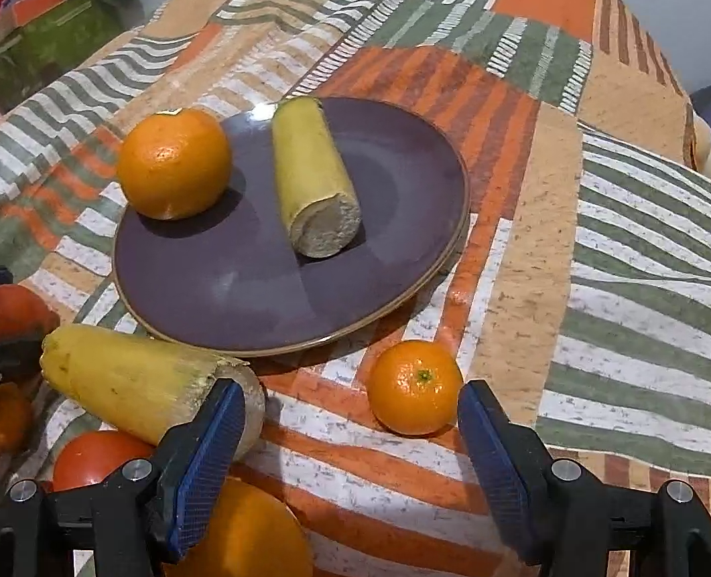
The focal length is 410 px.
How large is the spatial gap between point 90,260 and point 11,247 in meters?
0.087

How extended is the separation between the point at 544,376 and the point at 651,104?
0.326 m

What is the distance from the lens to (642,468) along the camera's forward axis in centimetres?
12.5

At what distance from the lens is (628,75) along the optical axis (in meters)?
0.301

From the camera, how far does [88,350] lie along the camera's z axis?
0.130 m

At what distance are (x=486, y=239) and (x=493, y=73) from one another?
0.197 metres

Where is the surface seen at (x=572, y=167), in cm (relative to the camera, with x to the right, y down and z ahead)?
(13.1, -7.3, 21.8)

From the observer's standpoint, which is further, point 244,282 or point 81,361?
point 244,282

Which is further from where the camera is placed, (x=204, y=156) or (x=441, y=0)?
(x=441, y=0)

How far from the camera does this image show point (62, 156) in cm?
28.7

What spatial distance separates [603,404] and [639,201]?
0.439ft

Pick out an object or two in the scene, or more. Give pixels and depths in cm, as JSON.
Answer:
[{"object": "red tomato", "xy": [13, 316], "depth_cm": 15.3}, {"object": "dark purple plate", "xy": [240, 300], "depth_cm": 18.6}, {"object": "mandarin", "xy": [415, 388], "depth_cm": 13.3}, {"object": "patchwork striped cloth", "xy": [629, 260], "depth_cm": 18.1}]

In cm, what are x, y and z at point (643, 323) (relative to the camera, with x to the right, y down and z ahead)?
(13.1, 1.6, 15.5)

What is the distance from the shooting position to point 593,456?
13.1 cm

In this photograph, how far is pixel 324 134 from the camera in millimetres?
206

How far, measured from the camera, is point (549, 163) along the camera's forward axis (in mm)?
221

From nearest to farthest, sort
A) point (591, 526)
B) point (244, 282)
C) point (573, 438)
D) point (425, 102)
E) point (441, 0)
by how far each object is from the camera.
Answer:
1. point (591, 526)
2. point (573, 438)
3. point (244, 282)
4. point (425, 102)
5. point (441, 0)

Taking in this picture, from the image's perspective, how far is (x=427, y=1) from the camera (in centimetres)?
36.3
